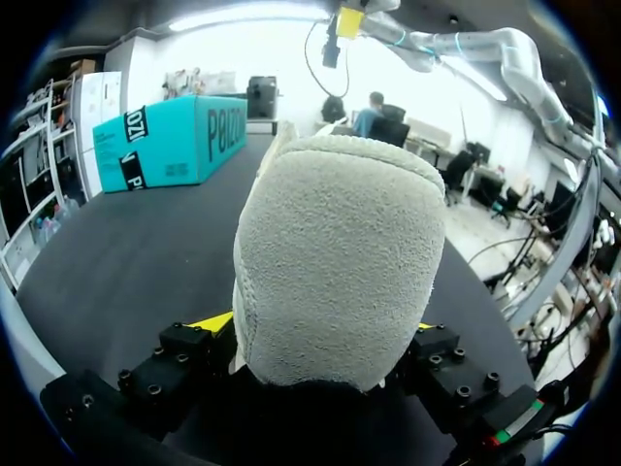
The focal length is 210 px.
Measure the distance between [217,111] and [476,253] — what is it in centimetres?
243.4

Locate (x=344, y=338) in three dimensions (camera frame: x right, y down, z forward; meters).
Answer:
(0.010, 0.031, 0.058)

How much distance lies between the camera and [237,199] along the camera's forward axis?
0.906ft

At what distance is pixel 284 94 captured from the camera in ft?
7.849

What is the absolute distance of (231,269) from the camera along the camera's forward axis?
6.56 inches

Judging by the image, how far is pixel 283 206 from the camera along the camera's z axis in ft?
0.183

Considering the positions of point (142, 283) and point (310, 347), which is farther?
point (142, 283)

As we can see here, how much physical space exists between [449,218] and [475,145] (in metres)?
1.184

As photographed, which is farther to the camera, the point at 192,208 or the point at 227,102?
the point at 227,102

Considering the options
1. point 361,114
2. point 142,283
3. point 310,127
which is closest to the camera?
point 142,283

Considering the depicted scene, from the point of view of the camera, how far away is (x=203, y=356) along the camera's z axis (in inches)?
2.46

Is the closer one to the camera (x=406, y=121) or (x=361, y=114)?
(x=361, y=114)

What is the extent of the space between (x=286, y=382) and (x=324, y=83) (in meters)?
3.223

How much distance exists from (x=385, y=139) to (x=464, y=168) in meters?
1.488

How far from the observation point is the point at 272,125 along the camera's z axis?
251.4 cm

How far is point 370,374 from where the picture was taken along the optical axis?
0.060 m

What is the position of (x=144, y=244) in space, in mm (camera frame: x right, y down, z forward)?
(-189, 6, 174)

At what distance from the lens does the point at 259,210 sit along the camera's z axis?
58 mm

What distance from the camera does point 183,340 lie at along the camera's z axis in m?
0.061

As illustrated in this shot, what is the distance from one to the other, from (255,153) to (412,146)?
305.4 cm

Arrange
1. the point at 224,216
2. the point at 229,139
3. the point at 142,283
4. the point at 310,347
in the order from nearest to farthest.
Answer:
the point at 310,347 → the point at 142,283 → the point at 224,216 → the point at 229,139

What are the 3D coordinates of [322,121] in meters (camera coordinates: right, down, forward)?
(0.153, -1.673, 2.584)

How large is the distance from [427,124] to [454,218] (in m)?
1.818
